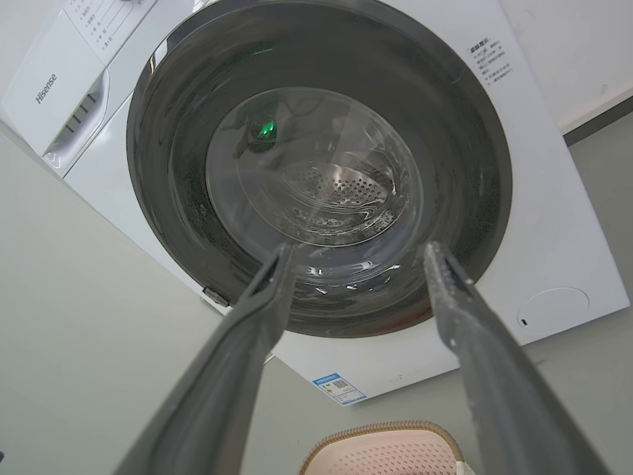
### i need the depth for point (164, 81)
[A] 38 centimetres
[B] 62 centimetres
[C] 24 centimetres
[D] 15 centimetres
A

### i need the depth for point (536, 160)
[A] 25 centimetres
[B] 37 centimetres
B

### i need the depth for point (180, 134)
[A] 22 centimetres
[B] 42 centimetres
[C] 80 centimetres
B

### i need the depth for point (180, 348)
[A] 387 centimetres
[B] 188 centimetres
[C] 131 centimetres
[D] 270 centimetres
C

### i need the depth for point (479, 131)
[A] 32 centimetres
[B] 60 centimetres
A

